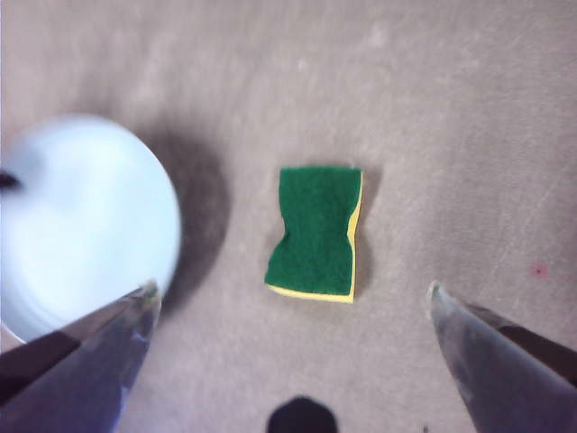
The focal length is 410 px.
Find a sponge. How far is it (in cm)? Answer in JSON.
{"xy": [311, 263], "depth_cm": 29.4}
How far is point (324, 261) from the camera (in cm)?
29.2
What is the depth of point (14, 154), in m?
0.37
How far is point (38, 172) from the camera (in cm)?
39.0
